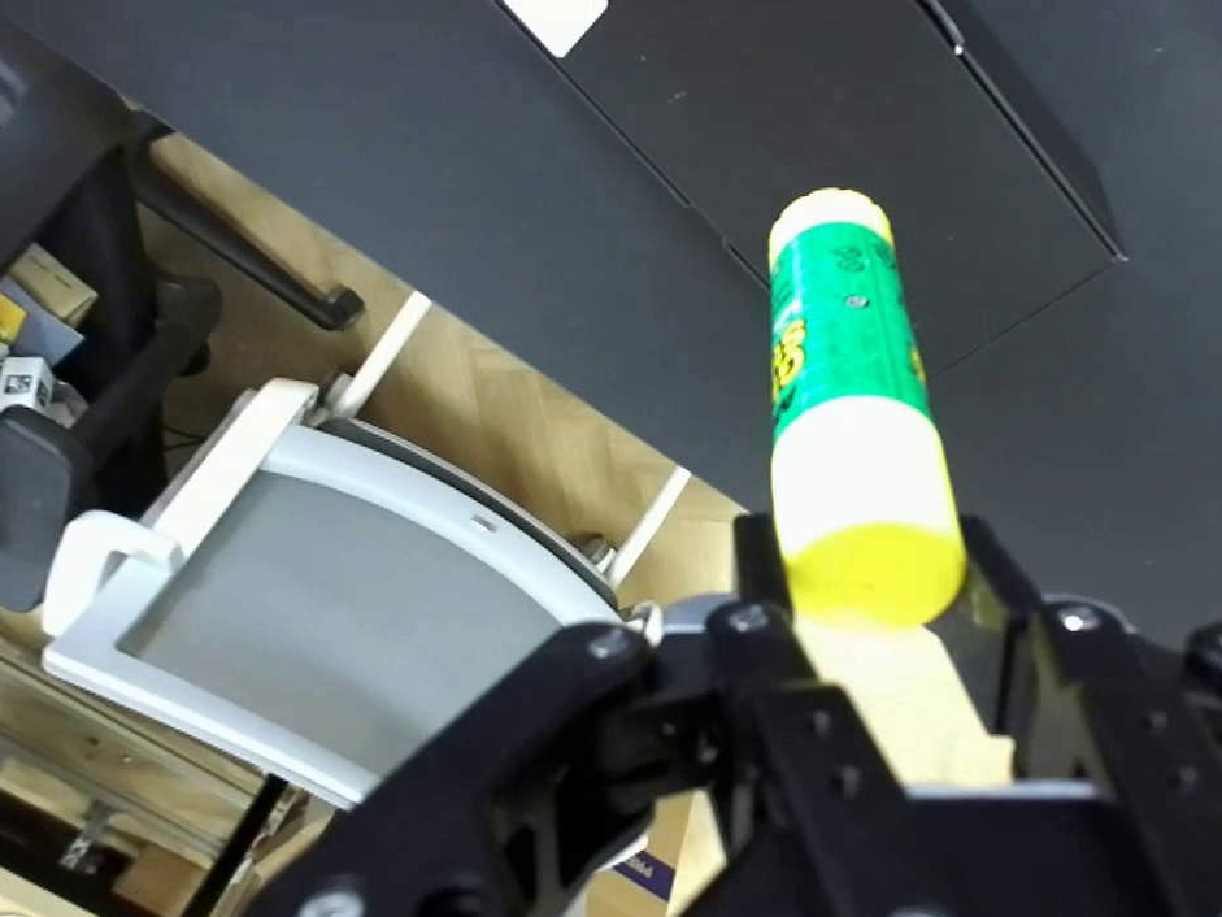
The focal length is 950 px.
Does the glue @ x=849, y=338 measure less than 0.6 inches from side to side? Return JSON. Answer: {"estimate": false}
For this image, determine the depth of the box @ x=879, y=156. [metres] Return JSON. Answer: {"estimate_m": 0.305}
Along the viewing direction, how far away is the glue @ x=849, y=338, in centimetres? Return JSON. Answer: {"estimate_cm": 18.3}
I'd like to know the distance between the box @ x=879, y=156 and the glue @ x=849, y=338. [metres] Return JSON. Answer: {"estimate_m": 0.147}
